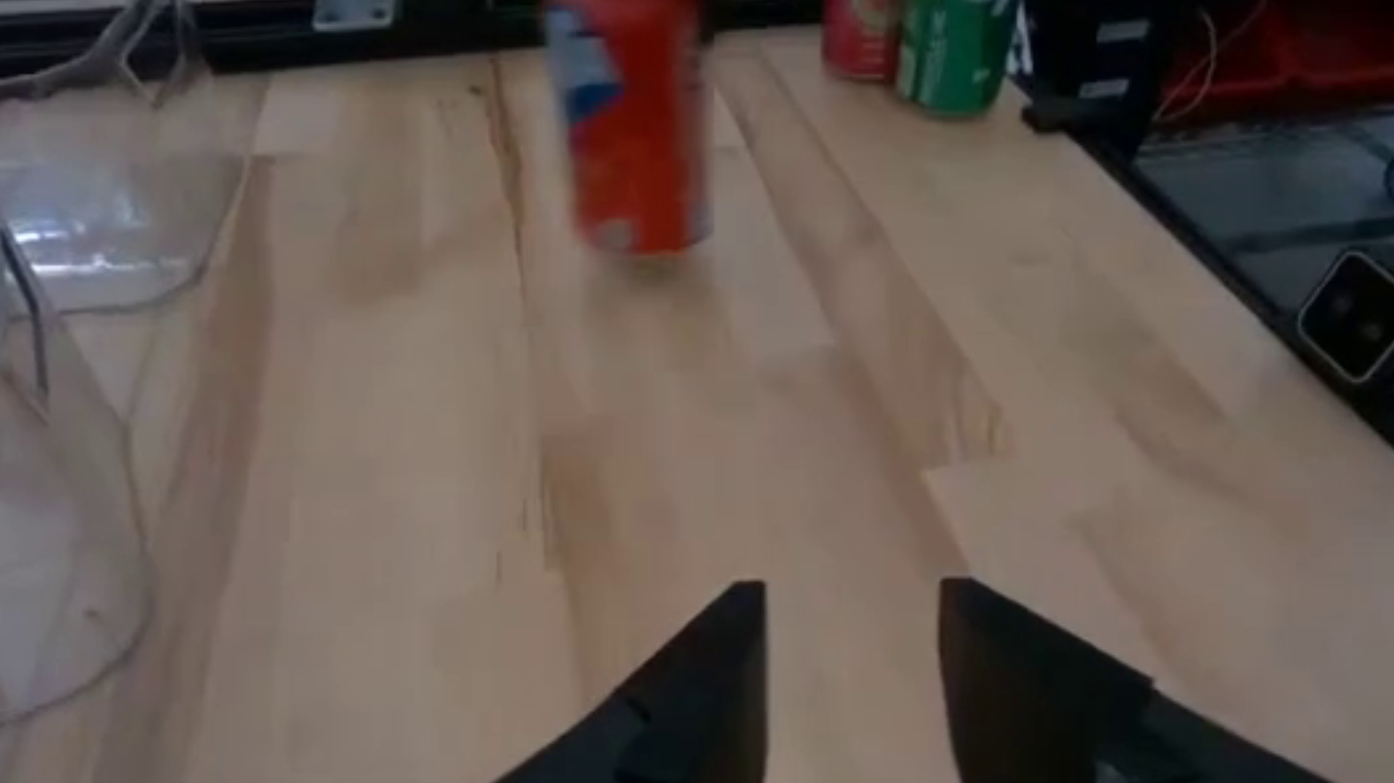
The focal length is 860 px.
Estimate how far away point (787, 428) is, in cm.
35.0
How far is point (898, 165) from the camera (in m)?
0.495
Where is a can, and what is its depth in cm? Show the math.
Location: (625, 43)
Edges: (565, 123), (705, 118)
Apparent span = sqrt((705 - 565)**2 + (123 - 118)**2) = 140 px
Real span ~ 6.0 cm
Depth = focal length * real span / apparent span = 860 * 6.0 / 140 = 36.9 cm
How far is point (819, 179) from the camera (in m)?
0.484
